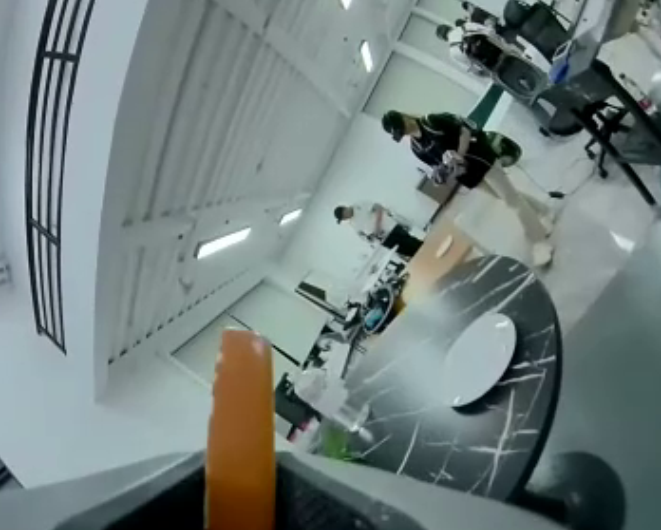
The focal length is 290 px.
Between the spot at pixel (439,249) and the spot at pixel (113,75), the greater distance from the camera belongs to the spot at pixel (439,249).
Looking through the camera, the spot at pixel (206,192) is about 2.99 metres away.
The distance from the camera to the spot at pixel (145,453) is 2.16 metres.
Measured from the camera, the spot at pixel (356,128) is 6.18 metres away.
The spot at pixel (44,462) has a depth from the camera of 1.42 metres.
